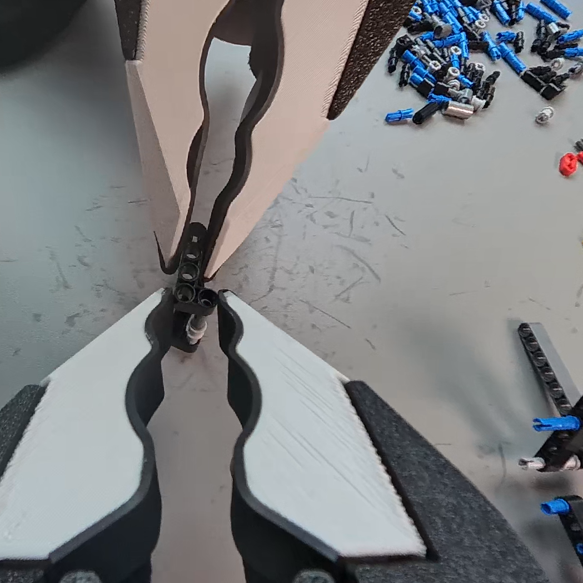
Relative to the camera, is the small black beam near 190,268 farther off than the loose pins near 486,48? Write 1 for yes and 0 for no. 0
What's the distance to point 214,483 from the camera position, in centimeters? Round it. approx. 17 centimeters
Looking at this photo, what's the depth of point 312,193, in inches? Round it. approx. 10 inches
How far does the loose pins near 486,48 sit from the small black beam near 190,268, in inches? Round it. approx. 12 inches
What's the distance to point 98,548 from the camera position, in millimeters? approx. 58 millimeters
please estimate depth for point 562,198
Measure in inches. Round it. approx. 12 inches
